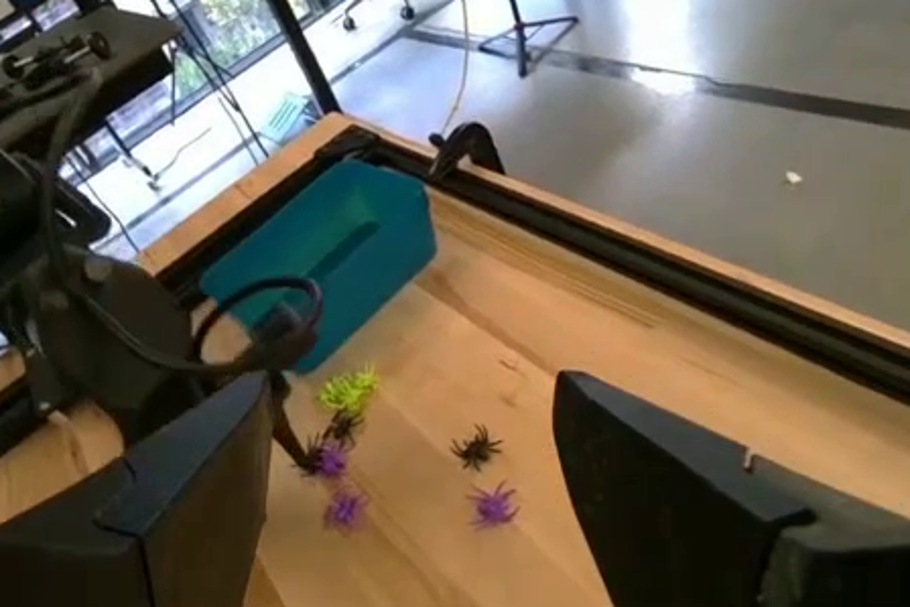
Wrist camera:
Q1. In the unaltered camera image, is the purple spider at (x=494, y=502) to the left or right of the gripper?
A. right B. left
A1. A

Q2. If the gripper closed right now aiming at the purple spider at (x=494, y=502), on which side of the gripper, from the camera's view, would the purple spider at (x=494, y=502) be left behind, right or left?
A. left B. right
A2. B

Q3. Scanning the image from right to left, would you reach the black spider at (x=476, y=449) after or before the gripper?
A. after B. before
A3. B

